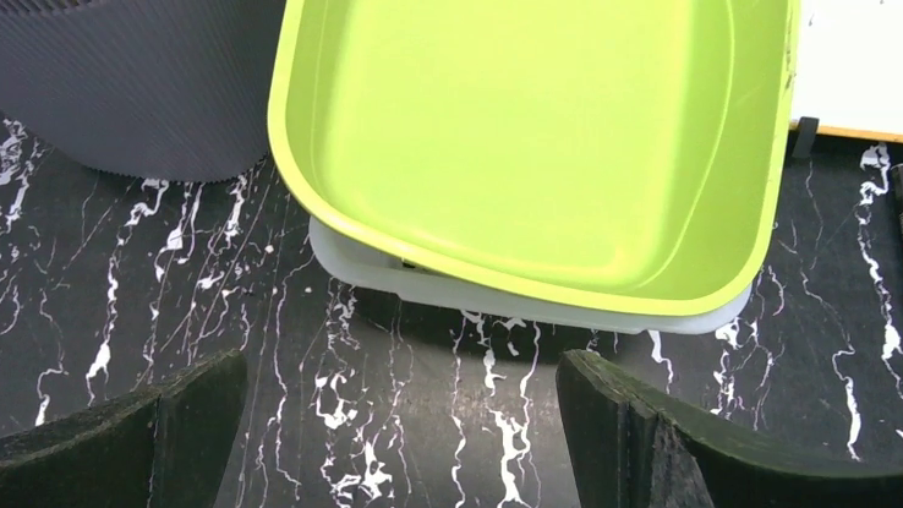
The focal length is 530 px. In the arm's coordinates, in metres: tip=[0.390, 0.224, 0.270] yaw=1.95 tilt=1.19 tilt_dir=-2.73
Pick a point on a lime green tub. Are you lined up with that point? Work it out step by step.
Lime green tub: at (535, 143)
Going straight down, the gripper lands at: (435, 427)
Offset right in the image ≈ 0.073 m
Offset up in the image ≈ 0.180 m
Image right, in the arm's axes = (cos(yaw), sin(yaw)) = (cos(1.95), sin(1.95)) = (-0.370, 0.929)
Image up, in the arm's axes = (-sin(yaw), cos(yaw)) = (-0.929, -0.370)
Move = offset right * image right + offset up * image up = 0.073 * (-0.370, 0.929) + 0.180 * (-0.929, -0.370) = (-0.194, 0.001) m
New position = tip + move = (0.390, 0.224) + (-0.194, 0.001) = (0.196, 0.225) m
Distance to move = sqrt((-0.194)^2 + 0.001^2) = 0.194 m
Lined up (within 0.02 m)? 0.194 >= 0.02, so no
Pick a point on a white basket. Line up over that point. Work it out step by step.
White basket: at (359, 263)
Going straight down, the gripper lands at: (435, 427)
Offset right in the image ≈ -0.040 m
Offset up in the image ≈ 0.086 m
Image right, in the arm's axes = (cos(yaw), sin(yaw)) = (cos(1.95), sin(1.95)) = (-0.370, 0.929)
Image up, in the arm's axes = (-sin(yaw), cos(yaw)) = (-0.929, -0.370)
Move = offset right * image right + offset up * image up = -0.040 * (-0.370, 0.929) + 0.086 * (-0.929, -0.370) = (-0.065, -0.069) m
New position = tip + move = (0.390, 0.224) + (-0.065, -0.069) = (0.325, 0.155) m
Distance to move = sqrt((-0.065)^2 + (-0.069)^2) = 0.095 m
Already lined up (within 0.02 m)? 0.095 >= 0.02, so no
